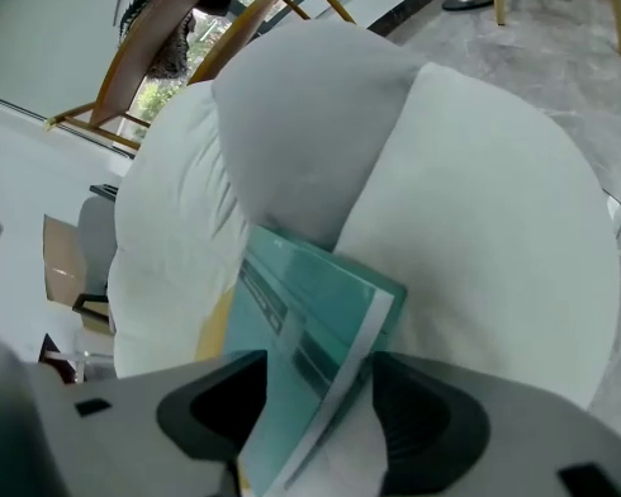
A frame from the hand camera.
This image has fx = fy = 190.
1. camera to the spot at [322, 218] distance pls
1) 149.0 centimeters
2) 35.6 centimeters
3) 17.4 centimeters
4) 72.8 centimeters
3
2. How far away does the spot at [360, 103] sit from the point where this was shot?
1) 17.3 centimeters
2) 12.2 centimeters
2
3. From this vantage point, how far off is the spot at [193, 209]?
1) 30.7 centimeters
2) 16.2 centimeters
1
